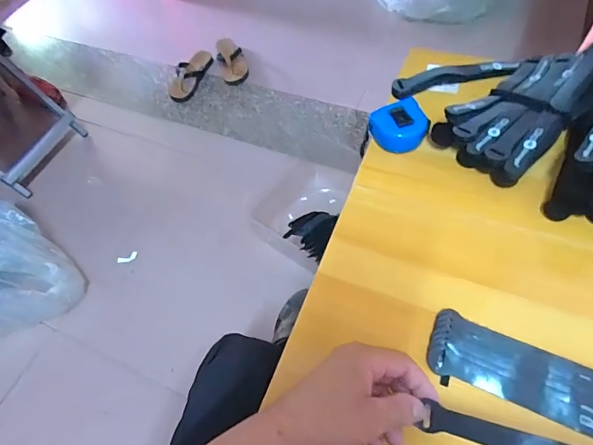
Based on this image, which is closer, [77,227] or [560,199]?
[560,199]

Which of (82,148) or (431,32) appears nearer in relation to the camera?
(82,148)

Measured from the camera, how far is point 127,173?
4.174 ft

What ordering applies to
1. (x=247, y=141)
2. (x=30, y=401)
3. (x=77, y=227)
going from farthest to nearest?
(x=247, y=141) > (x=77, y=227) > (x=30, y=401)

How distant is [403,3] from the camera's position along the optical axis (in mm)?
1429

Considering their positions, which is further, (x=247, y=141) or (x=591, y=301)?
(x=247, y=141)

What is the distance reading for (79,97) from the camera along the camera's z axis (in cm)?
145.4

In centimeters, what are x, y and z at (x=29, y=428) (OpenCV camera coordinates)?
(-58.7, 45.3, 90.3)

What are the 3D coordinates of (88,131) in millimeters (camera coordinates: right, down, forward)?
(-676, -296, 1332)

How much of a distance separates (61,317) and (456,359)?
92.5 centimetres

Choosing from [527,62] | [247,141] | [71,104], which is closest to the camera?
[527,62]

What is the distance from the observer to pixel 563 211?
1.532 ft

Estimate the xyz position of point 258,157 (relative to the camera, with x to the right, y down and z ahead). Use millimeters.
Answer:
(-118, -201, 1279)

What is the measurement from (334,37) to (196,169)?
2.754ft

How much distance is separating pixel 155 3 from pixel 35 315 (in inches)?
54.10

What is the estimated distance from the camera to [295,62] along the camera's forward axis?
160.2cm

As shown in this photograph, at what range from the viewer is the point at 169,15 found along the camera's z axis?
170.6 cm

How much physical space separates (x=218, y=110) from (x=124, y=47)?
601 mm

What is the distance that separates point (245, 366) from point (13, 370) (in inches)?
28.36

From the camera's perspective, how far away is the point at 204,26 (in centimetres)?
167.5

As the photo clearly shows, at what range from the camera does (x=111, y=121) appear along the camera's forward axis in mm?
1364

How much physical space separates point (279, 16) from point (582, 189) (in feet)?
5.290

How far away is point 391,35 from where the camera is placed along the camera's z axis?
156.1 centimetres
